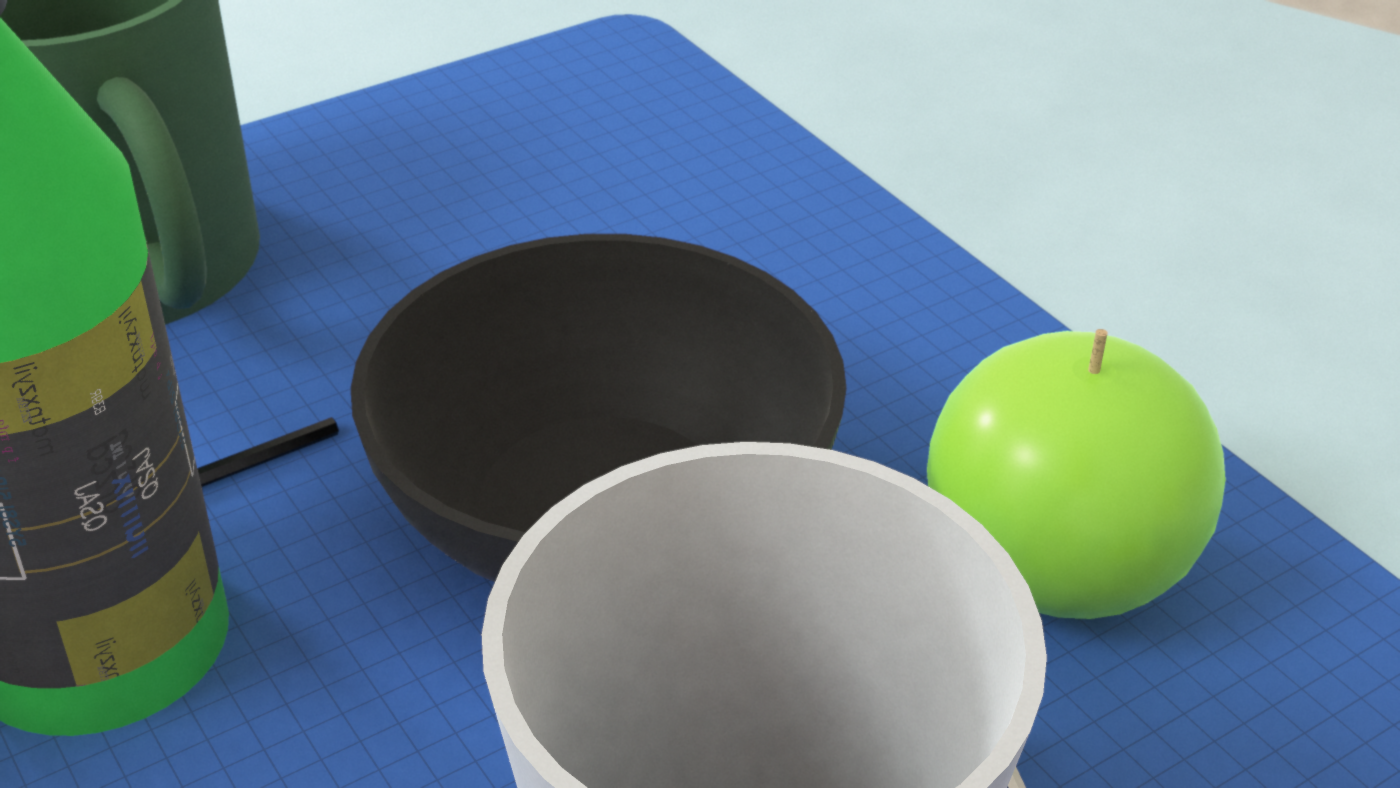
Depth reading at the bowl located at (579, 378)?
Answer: 45.1 cm.
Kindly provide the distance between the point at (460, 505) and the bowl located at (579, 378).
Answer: 5.0 cm.
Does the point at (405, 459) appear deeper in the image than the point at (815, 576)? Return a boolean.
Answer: True
